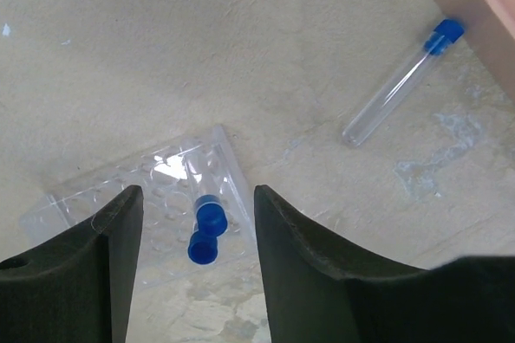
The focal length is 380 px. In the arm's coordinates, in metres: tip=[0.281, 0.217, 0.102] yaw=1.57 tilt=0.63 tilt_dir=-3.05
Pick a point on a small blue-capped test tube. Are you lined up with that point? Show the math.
Small blue-capped test tube: at (448, 30)
Where the gripper would land if lowered vertically: (209, 138)
Gap right in the picture ≈ 0.129 m
Gap up in the picture ≈ 0.064 m
Picture right, in the arm's axes = (cos(yaw), sin(yaw)) = (cos(1.57), sin(1.57)) = (0.001, 1.000)
Picture up, in the arm's axes = (-sin(yaw), cos(yaw)) = (-1.000, 0.001)
Move = gap right × picture right + gap up × picture up = 0.129 × (0.001, 1.000) + 0.064 × (-1.000, 0.001) = (-0.064, 0.129) m
Goal = tip + move = (0.281, 0.217) + (-0.064, 0.129) = (0.217, 0.346) m
Distance to move = √((-0.064)² + 0.129²) = 0.144 m
Lined up (within 0.02 m)? 0.144 ≥ 0.02, so no
